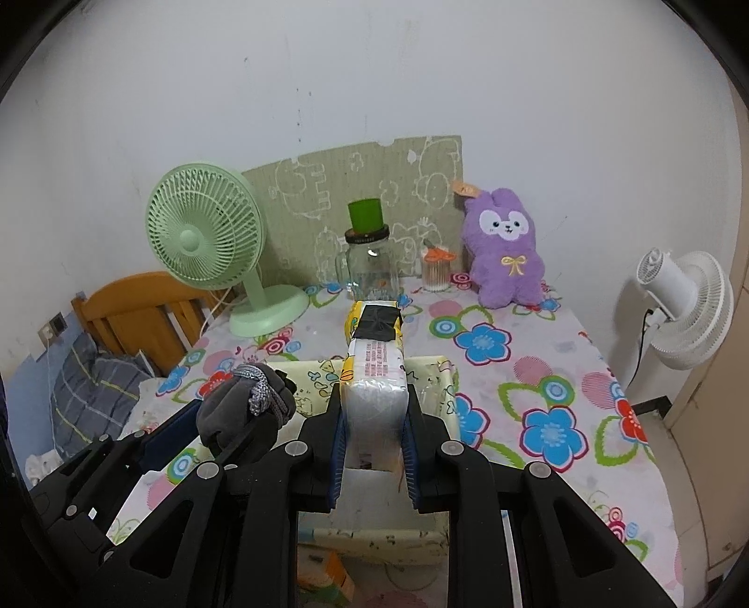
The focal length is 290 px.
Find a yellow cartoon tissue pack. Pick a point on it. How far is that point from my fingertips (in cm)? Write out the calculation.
Where the fingertips would meet: pixel (374, 400), depth ≈ 12.9 cm
Yellow cartoon tissue pack: pixel (373, 374), depth ≈ 9.6 cm
Ahead = object depth − fingertip depth = 9.6 − 12.9 = -3.3 cm
Right of the fingertips ≈ -0.1 cm
Down from the fingertips ≈ -1.8 cm
Distance = √(ahead² + right² + down²) = √((-3.3)² + (-0.1)² + (-1.8)²) = 3.8 cm
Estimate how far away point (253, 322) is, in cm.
50.6
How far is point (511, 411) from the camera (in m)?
0.283
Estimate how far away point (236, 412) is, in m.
0.124
